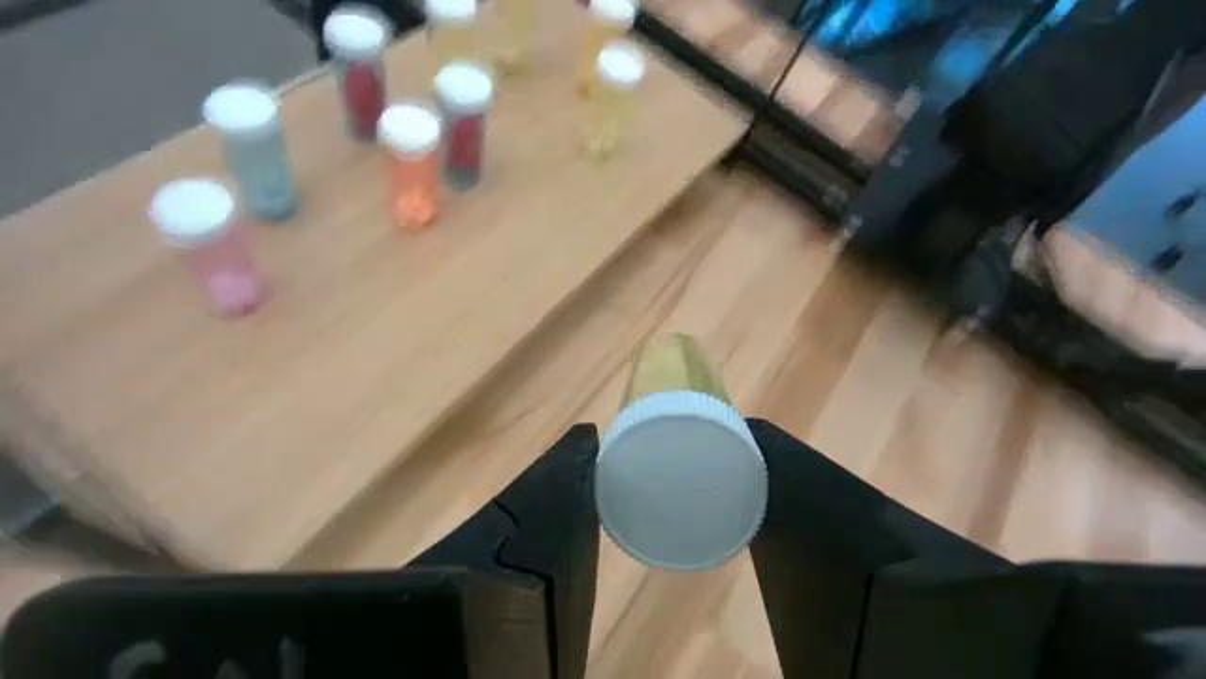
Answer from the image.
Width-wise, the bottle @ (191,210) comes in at 2.7 centimeters.
